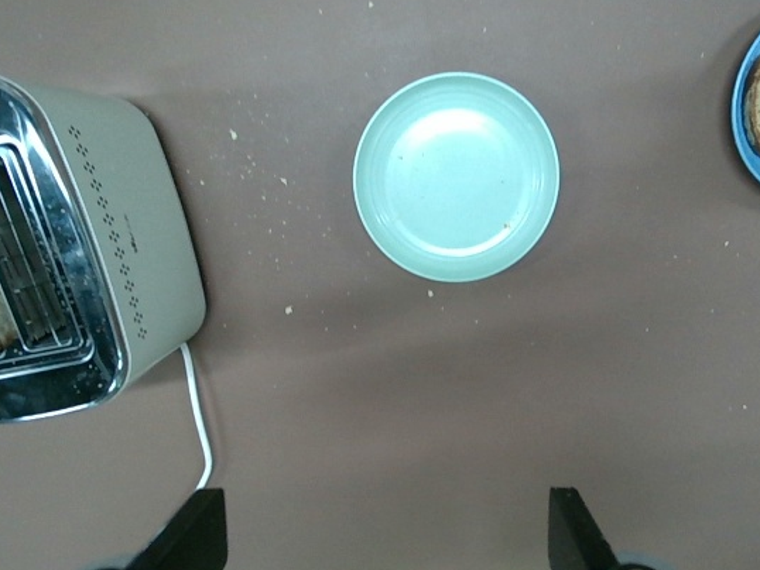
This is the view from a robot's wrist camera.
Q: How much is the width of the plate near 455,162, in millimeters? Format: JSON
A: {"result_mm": 198}
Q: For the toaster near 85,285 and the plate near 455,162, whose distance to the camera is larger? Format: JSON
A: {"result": "plate"}
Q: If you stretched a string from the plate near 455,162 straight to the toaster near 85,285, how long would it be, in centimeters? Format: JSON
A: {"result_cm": 33.6}
